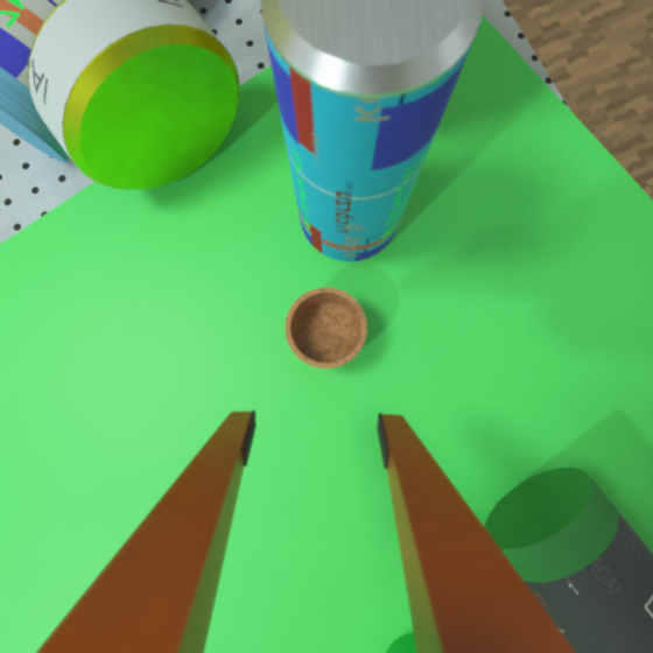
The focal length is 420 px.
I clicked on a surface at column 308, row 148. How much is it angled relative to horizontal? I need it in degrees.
Approx. 90°.
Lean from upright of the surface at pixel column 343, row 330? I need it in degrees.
Approx. 90°.
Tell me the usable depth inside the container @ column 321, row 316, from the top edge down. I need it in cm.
Approx. 1.8 centimeters.
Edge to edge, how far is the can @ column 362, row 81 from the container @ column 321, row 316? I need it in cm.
Approx. 2.0 centimeters.
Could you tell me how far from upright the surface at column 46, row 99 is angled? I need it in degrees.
Approx. 38°.
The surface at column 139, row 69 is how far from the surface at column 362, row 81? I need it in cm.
Approx. 11.1 centimeters.
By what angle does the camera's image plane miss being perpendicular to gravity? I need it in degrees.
Approx. 9°.
